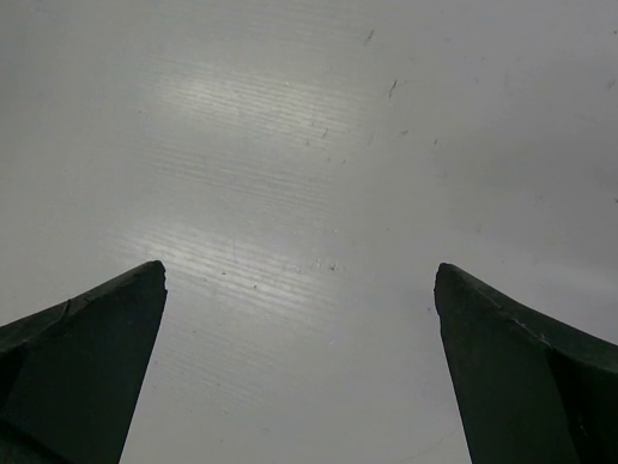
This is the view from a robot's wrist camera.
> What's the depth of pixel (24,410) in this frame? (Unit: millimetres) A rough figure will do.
81
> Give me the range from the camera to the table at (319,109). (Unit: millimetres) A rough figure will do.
308
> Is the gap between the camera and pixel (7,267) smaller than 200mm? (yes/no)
No
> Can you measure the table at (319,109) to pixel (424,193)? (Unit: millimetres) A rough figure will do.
88
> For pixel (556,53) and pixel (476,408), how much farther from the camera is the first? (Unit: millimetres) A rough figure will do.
150
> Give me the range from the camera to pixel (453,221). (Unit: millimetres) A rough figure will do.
288
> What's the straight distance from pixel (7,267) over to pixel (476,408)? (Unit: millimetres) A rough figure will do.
418
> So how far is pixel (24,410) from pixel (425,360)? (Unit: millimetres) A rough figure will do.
258
